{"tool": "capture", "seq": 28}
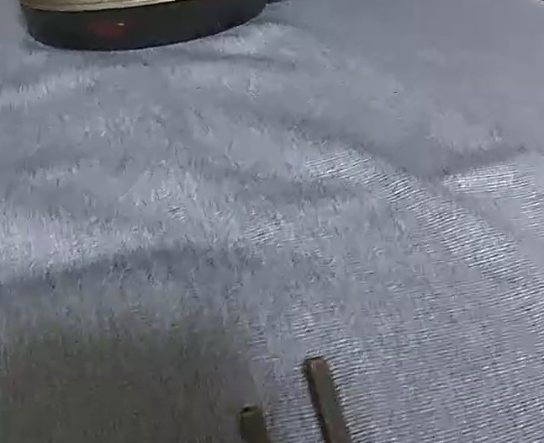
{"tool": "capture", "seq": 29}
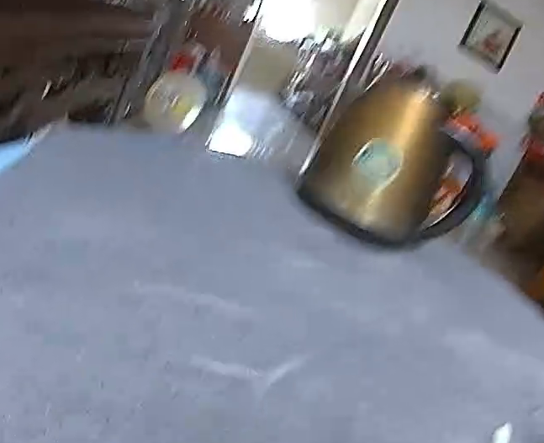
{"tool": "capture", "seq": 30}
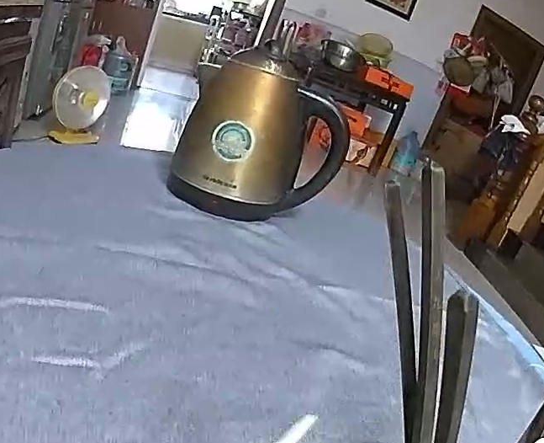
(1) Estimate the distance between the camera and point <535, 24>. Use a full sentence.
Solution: The camera sees point <535, 24> at a depth of 4.873 m.
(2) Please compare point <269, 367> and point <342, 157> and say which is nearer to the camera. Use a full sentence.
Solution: Out of point <269, 367> and point <342, 157>, closest to the camera is point <269, 367>.
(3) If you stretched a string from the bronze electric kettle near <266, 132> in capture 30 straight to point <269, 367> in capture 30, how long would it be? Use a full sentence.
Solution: As the crow flies, the bronze electric kettle near <266, 132> in capture 30 to point <269, 367> in capture 30 is 0.323 m.
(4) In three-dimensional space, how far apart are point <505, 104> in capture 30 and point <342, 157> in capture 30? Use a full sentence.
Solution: The segment joining point <505, 104> in capture 30 and point <342, 157> in capture 30 has a length of 5.300 m.
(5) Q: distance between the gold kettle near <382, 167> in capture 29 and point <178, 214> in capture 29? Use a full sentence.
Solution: The real-world distance between the gold kettle near <382, 167> in capture 29 and point <178, 214> in capture 29 is approximately 0.245 m.
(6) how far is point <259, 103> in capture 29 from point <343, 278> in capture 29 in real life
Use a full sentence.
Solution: distance from point <343, 278> in capture 29 to point <259, 103> in capture 29 is roughly 4.563 m
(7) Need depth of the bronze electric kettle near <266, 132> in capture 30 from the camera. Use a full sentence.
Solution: Measured from the camera, the bronze electric kettle near <266, 132> in capture 30 is 0.634 m away.
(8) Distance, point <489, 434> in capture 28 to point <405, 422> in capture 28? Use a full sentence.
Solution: distance from point <489, 434> in capture 28 to point <405, 422> in capture 28 is roughly 0.027 m
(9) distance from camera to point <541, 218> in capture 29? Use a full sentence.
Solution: The range from the camera to point <541, 218> in capture 29 is 4.577 m.
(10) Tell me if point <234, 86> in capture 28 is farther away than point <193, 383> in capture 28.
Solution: yes
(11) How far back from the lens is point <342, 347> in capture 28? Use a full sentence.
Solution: As far as I can tell, point <342, 347> in capture 28 is 0.145 m from the camera.
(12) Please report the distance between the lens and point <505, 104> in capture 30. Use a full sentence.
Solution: The camera sees point <505, 104> in capture 30 at a depth of 5.210 m.
